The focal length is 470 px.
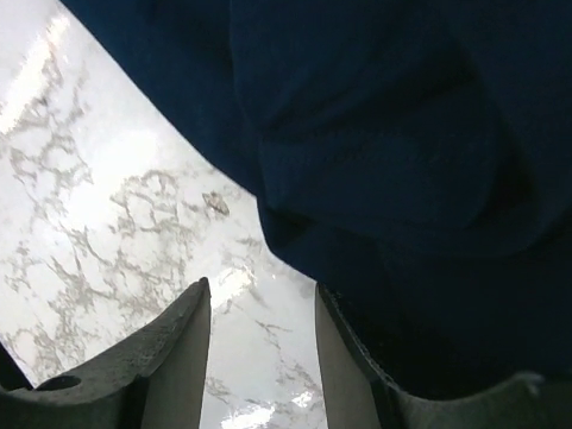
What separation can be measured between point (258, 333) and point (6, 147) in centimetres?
16.0

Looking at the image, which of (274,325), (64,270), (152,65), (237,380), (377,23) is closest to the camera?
(377,23)

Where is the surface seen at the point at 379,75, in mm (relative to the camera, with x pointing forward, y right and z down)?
(111, 22, -33)

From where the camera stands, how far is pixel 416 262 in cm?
12.8

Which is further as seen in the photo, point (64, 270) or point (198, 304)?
point (64, 270)

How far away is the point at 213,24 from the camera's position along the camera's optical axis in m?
0.14

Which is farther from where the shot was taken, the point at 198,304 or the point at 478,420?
the point at 198,304

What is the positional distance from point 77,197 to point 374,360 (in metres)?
0.18

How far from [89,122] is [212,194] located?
0.219ft

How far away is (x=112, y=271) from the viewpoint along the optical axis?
0.23 metres

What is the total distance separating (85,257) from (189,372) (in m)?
0.15

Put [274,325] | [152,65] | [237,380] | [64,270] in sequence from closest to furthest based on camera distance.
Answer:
[152,65]
[274,325]
[237,380]
[64,270]

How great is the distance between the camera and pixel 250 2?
11.7cm

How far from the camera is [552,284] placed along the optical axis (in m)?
0.12

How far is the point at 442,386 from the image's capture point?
2.86 inches

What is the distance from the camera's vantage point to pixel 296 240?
0.16m

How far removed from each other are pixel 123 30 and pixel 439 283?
0.417 ft

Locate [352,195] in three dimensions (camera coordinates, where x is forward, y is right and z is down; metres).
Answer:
(0.128, 0.018, -0.005)

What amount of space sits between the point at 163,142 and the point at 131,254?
0.207 ft

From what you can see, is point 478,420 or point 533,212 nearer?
point 478,420

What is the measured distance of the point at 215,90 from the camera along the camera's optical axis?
0.473ft

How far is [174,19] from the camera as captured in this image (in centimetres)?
14.5

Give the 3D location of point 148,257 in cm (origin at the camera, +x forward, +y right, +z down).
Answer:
(21.4, -6.4, 2.0)
